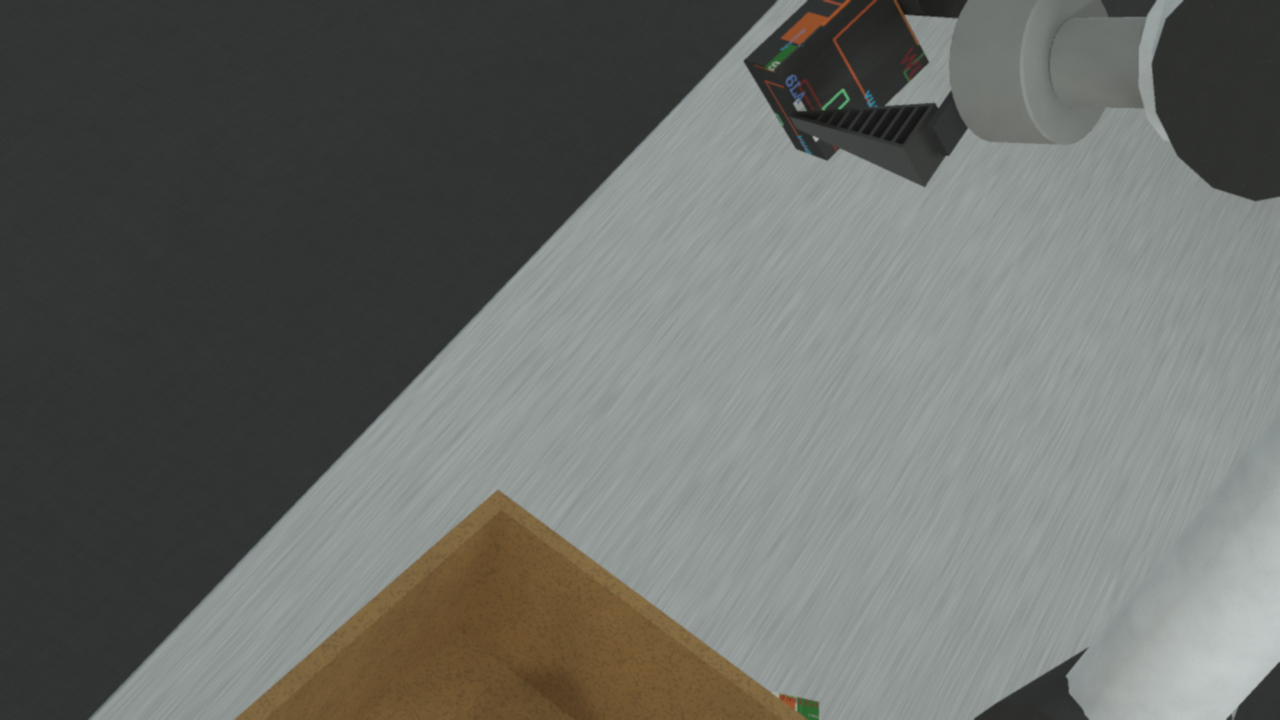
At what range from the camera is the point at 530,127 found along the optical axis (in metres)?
2.94

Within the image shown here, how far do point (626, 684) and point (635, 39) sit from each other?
6.779ft

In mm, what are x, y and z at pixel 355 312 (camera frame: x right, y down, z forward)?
(-355, -59, 2593)

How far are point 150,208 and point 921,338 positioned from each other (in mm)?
1334

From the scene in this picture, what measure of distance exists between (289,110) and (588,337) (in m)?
1.44

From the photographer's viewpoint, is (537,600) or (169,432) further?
(169,432)

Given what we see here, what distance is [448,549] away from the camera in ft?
3.81

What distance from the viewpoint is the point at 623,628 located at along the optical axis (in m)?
1.18

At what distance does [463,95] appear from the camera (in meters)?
2.95

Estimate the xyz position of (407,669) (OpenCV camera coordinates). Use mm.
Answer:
(-138, 183, 1229)

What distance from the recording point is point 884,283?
5.332ft

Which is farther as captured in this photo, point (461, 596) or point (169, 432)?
point (169, 432)

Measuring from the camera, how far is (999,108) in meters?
1.05

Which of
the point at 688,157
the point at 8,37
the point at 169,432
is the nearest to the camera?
the point at 688,157

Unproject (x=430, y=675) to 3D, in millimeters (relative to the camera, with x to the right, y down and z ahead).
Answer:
(-125, 189, 1244)

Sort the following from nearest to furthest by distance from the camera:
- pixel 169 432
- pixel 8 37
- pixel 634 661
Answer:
pixel 634 661, pixel 169 432, pixel 8 37

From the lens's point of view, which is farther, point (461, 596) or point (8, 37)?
point (8, 37)

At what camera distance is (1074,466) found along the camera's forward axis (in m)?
1.54

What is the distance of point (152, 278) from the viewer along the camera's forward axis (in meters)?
2.54

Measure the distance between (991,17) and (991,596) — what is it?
0.51m

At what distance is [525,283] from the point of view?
4.956ft

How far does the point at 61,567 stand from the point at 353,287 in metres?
0.58

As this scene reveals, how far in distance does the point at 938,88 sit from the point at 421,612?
0.85 meters
